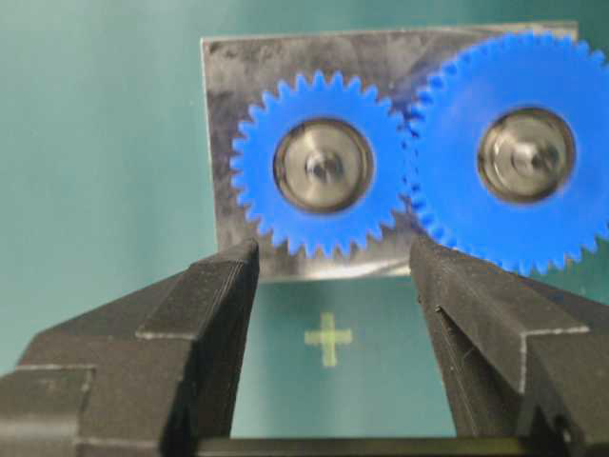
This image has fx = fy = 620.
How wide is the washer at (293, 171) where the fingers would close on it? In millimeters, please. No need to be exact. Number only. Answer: 35
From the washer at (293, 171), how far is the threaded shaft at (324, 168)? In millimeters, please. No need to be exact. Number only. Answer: 17
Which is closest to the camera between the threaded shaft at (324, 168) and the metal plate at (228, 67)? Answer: threaded shaft
